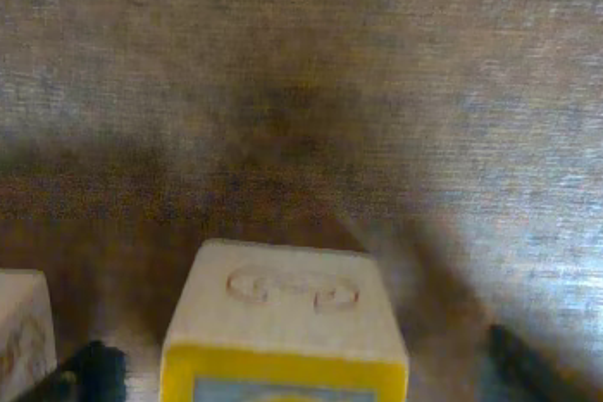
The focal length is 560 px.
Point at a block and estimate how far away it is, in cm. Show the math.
Location: (283, 394)
Edge pixels: (162, 360), (407, 360)
Span in the image = 407 - 162 = 245 px
Actual span ≈ 2.9 cm
Distance = focal length × actual span / span in the image = 560 × 2.9 / 245 = 6.6 cm
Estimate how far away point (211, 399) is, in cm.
6.7
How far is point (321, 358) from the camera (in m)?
0.066
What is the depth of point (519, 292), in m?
0.096
